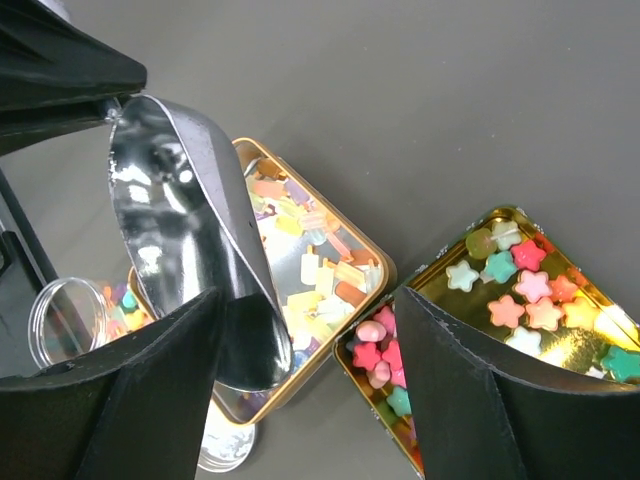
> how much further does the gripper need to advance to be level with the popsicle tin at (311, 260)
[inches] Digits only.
5
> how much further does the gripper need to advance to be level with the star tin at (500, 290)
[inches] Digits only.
3
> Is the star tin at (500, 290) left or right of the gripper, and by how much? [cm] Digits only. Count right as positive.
+14
